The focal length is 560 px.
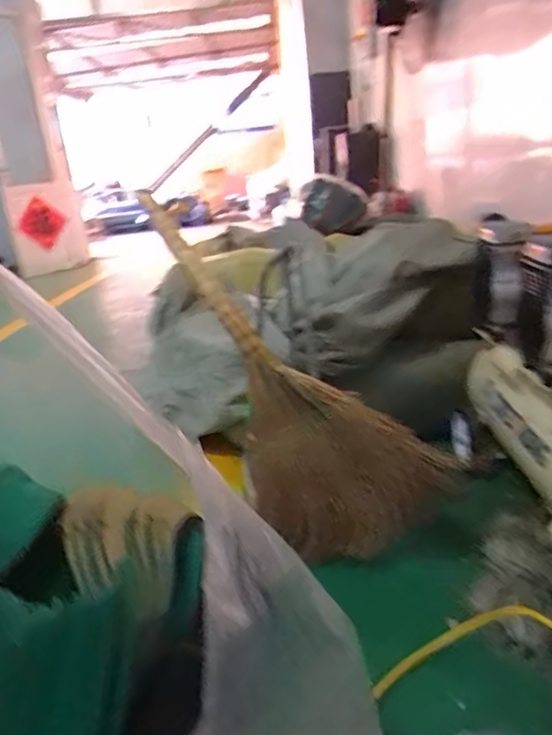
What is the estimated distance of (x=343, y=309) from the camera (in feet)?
4.530

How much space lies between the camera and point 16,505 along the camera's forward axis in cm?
55.3

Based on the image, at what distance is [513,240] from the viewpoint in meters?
1.063

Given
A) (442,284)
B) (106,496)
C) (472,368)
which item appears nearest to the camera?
(106,496)

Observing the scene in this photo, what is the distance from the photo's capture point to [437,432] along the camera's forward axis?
57.37 inches

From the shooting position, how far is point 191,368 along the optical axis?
1527 mm

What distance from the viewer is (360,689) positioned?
1.427 ft

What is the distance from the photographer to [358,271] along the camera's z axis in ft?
4.431

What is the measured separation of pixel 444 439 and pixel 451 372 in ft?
0.613

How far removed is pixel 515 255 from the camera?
102.2 centimetres

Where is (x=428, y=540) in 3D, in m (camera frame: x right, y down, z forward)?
(0.263, 0.299, 0.976)

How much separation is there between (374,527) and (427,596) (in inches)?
5.49

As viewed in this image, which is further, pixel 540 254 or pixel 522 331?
pixel 522 331

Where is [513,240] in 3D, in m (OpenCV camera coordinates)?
(0.447, -0.240, 1.063)

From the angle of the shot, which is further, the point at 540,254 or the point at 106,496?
the point at 540,254

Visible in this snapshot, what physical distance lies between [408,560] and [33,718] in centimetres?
76.6

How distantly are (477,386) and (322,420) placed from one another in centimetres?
41.7

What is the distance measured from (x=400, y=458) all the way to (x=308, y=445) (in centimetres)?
16.6

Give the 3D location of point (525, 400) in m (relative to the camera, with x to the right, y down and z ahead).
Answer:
(0.452, 0.061, 1.025)

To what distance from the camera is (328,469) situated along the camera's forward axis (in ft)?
3.330

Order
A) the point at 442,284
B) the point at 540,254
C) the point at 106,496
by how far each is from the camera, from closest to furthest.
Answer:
the point at 106,496
the point at 540,254
the point at 442,284

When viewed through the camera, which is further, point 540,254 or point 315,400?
point 315,400

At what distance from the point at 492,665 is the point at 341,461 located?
15.14 inches
